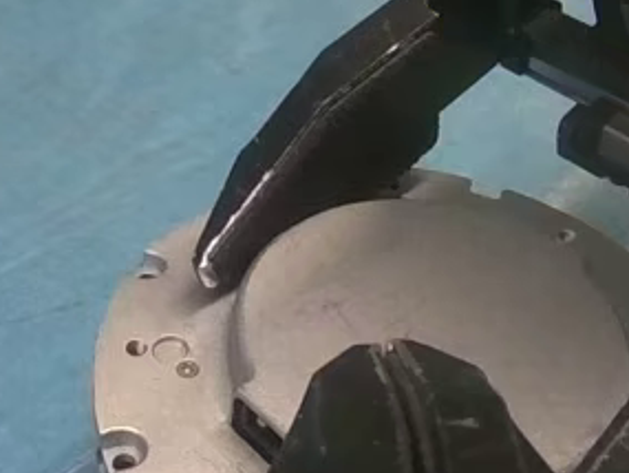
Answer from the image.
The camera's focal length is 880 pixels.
1. Taking depth into account, what's the distance between the surface at (7, 116) and the surface at (257, 213)? Use a full sentence.
The estimated distance from the surface at (257, 213) to the surface at (7, 116) is 0.137 m.
2. Please tell me whether the surface at (7, 116) or the surface at (497, 235) is farther from the camera. Use a full sentence.
Out of the surface at (7, 116) and the surface at (497, 235), the one further from the camera is the surface at (7, 116).
3. How much more remote from the camera is the surface at (126, 248) than the surface at (530, 370)? Use a full sentence.
In this image, the surface at (126, 248) is behind the surface at (530, 370) by roughly 0.088 m.
4. Estimate the true distance between the surface at (126, 248) and the surface at (530, 370). Use a full sentence.
The direct distance between the surface at (126, 248) and the surface at (530, 370) works out to 0.114 m.
5. Depth difference? the surface at (5, 242) vs. the surface at (257, 213). Use a full sentence.
From the camera, the surface at (5, 242) is more distant than the surface at (257, 213) by 0.071 m.
